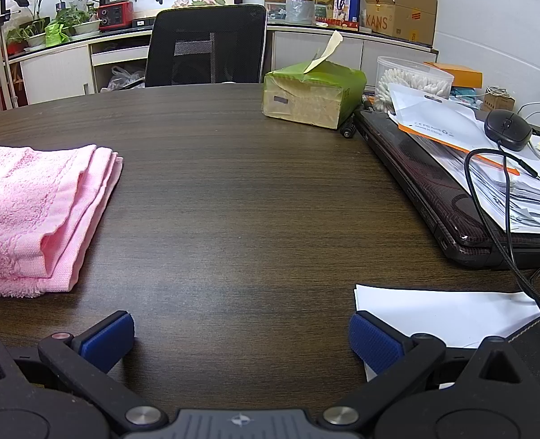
> am i right that the spot at <125, 116> is further from camera than the towel at <8, 216>
yes
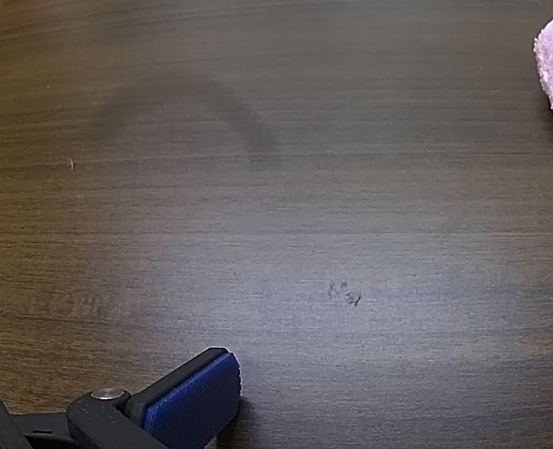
> am i right that the spot at <26, 188> is further from camera than the spot at <143, 423>
yes
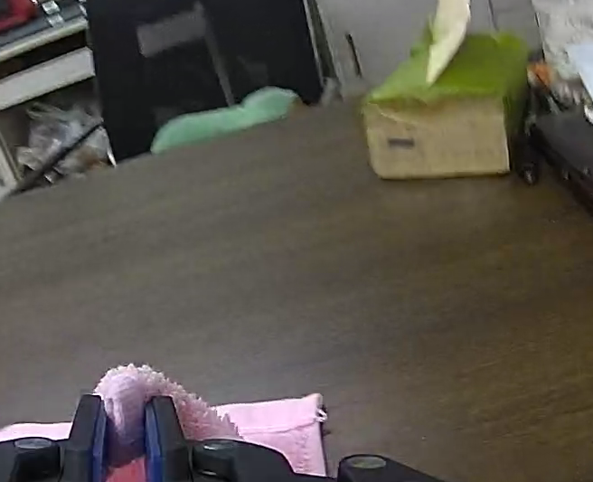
> am i right that the towel at <260, 420> is further from camera than the green tissue box at <444, 109>
no
